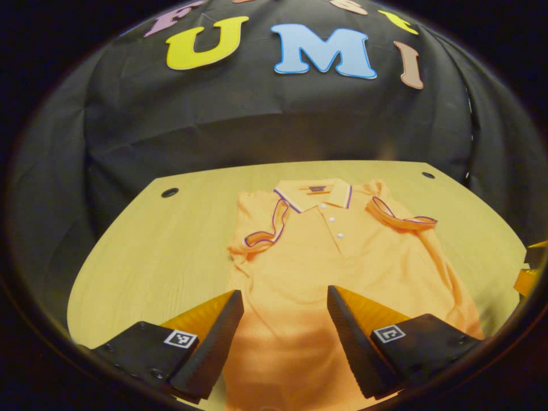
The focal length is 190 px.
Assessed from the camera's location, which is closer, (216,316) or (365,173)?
(216,316)

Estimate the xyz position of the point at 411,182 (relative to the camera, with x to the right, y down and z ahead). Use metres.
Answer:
(0.434, -0.086, 0.453)

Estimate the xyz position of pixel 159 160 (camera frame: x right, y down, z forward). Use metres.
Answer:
(-0.454, -0.204, 0.600)

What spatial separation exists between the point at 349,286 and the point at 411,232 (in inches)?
7.03

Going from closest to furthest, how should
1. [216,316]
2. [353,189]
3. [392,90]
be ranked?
1. [216,316]
2. [353,189]
3. [392,90]

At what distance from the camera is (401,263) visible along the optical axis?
21.2 cm

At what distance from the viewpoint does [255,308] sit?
179 millimetres

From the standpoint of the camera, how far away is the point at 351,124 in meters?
0.55

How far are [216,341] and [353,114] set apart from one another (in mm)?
707

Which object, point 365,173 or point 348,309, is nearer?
point 348,309

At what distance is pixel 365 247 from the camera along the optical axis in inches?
9.91

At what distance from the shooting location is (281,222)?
31.6cm

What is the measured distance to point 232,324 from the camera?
0.10 m

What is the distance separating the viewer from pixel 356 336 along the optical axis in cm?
6.5

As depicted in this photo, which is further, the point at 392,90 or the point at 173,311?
the point at 392,90

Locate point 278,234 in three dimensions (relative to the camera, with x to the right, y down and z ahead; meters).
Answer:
(0.008, 0.054, 0.291)

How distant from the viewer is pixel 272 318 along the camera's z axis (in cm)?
16.9

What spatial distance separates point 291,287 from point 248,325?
0.08 metres

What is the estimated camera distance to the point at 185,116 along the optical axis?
51.8cm

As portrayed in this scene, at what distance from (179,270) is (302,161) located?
542mm

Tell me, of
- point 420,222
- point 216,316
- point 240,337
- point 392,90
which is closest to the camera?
point 216,316

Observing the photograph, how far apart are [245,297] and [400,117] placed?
812 mm

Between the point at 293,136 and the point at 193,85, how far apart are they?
421mm
